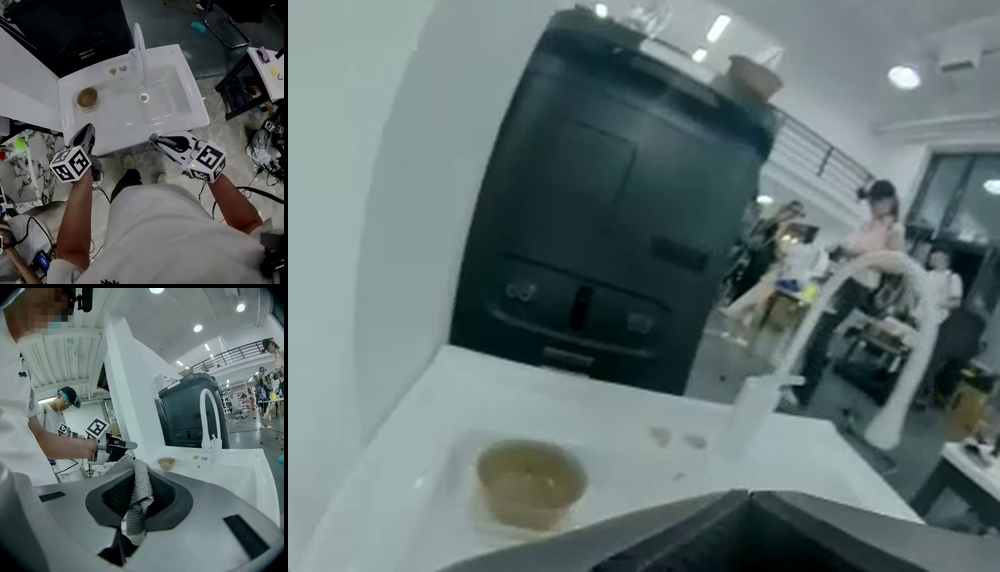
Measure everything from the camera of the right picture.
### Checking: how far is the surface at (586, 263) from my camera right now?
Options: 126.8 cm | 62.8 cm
62.8 cm

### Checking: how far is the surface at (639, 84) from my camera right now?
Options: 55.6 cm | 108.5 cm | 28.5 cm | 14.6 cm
55.6 cm

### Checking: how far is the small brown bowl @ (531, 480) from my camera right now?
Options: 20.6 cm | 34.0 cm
34.0 cm

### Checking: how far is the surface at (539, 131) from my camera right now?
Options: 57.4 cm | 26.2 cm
57.4 cm

